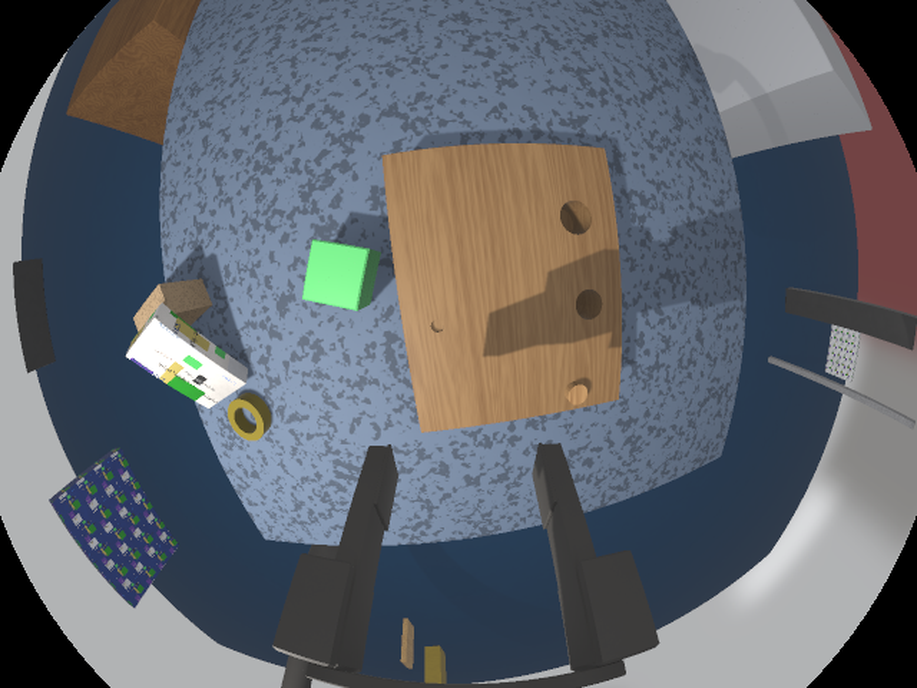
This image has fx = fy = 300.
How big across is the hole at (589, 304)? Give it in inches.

1.0

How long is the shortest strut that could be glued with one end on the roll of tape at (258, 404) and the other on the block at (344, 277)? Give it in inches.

5.6

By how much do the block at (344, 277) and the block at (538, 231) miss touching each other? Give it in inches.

0.7

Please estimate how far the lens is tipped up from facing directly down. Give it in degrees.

14

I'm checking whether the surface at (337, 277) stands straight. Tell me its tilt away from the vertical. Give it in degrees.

90

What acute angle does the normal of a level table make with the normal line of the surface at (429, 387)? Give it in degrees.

0

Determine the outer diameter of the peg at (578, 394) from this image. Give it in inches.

0.7

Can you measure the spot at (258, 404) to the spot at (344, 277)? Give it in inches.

7.2

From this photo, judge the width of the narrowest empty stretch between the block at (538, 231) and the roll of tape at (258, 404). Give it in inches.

6.9

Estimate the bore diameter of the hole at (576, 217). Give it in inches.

1.1

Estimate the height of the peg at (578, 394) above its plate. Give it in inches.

0.3

